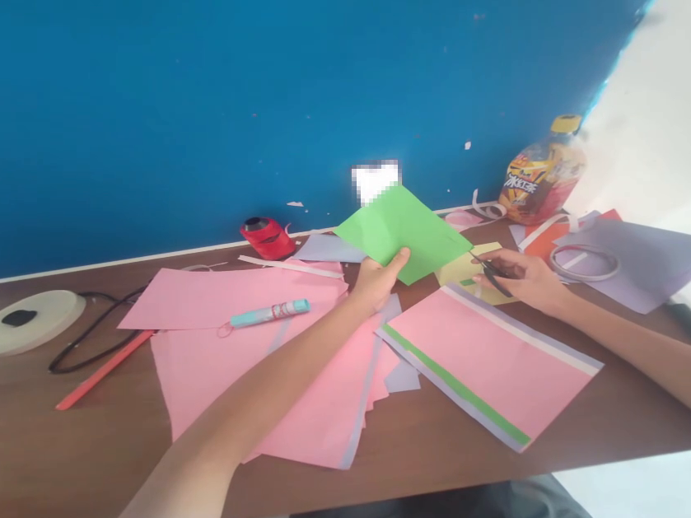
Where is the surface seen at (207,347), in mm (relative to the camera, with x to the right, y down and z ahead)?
(-191, 167, 389)

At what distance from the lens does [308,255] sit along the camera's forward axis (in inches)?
19.51

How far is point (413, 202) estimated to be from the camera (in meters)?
0.330

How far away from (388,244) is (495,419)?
285 millimetres

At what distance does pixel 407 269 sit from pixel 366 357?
0.166 m

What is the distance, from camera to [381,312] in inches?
14.19

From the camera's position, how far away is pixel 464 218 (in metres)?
0.471

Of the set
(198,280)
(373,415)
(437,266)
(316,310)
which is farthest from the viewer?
(198,280)

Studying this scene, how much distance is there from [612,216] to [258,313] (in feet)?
1.850

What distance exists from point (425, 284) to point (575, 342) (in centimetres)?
20.4

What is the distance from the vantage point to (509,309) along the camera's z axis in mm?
321

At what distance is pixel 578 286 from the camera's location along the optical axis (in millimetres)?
319

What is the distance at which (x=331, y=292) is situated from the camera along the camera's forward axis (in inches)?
16.17

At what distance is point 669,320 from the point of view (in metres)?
0.254

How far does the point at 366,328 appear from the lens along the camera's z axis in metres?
0.346

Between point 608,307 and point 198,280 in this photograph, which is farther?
point 198,280

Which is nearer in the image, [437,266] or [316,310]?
[437,266]

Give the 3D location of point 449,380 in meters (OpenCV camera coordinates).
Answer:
(0.119, 0.185, 0.272)

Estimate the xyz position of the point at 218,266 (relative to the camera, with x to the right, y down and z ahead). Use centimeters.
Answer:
(-23.1, 2.0, 52.0)

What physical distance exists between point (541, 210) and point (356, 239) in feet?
1.031

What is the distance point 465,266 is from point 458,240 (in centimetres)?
8.5

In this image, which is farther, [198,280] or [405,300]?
[198,280]

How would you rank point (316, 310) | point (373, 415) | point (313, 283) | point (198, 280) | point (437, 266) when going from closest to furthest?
point (373, 415), point (437, 266), point (316, 310), point (313, 283), point (198, 280)
